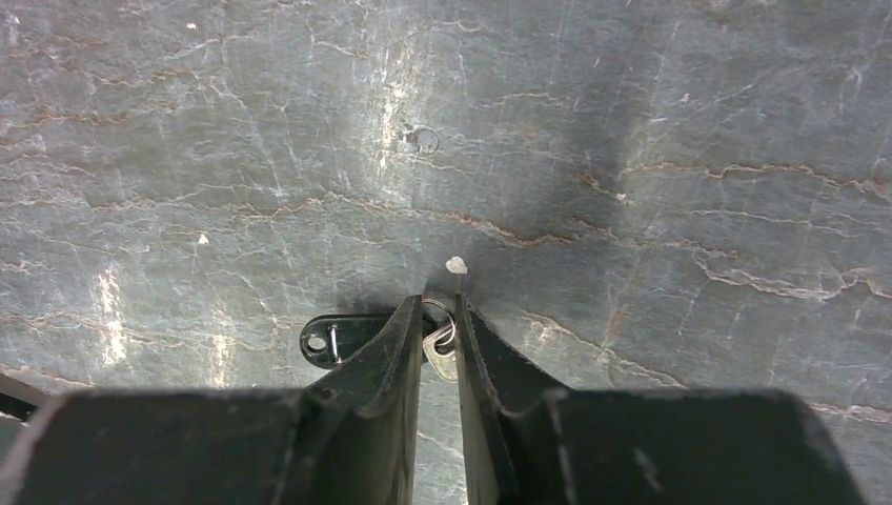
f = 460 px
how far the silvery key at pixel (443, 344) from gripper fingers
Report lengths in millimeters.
approx. 18mm
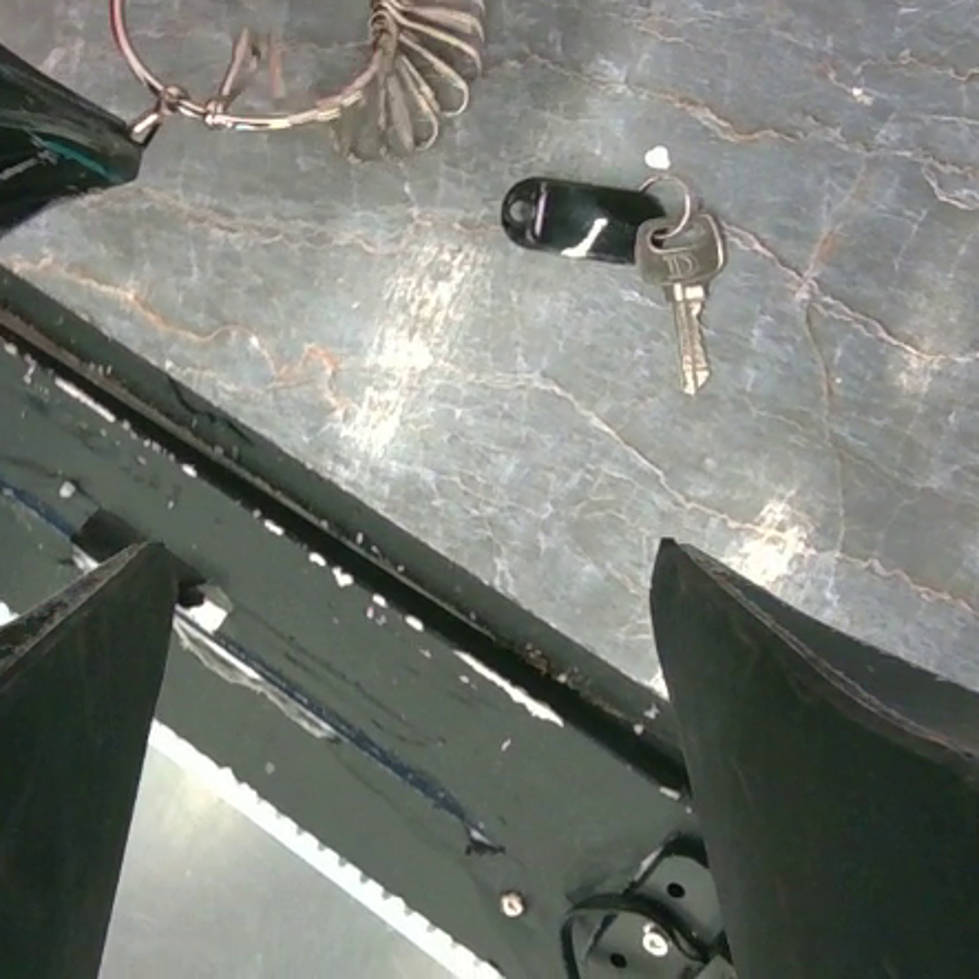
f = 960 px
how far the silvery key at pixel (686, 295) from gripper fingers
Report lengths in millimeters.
approx. 167mm
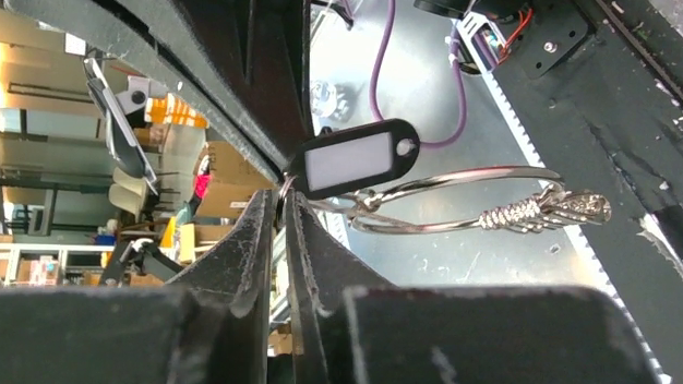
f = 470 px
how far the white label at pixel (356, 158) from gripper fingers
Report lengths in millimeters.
approx. 28mm
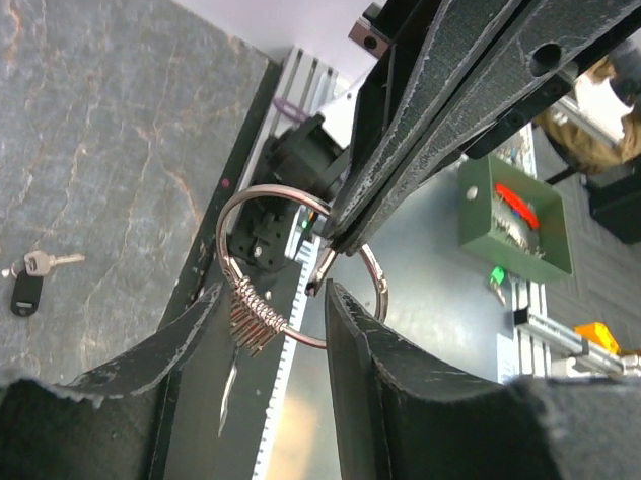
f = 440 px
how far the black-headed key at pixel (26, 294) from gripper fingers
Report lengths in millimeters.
approx. 344mm
